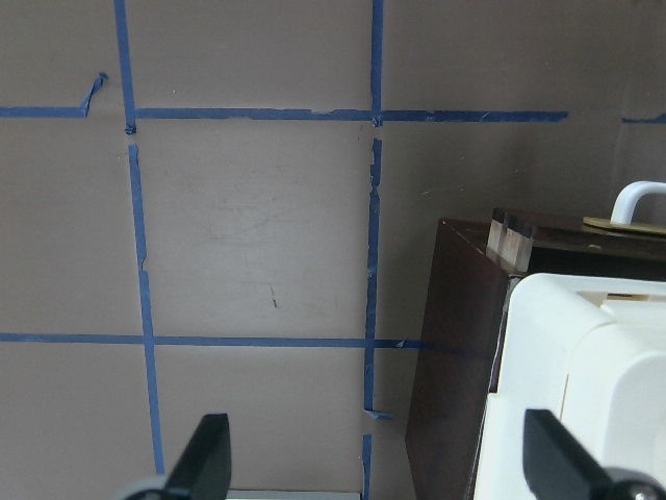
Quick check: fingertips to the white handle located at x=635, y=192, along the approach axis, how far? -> Close to 8.3 inches.
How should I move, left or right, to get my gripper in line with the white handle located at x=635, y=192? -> right
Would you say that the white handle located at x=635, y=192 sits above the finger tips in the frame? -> Yes.
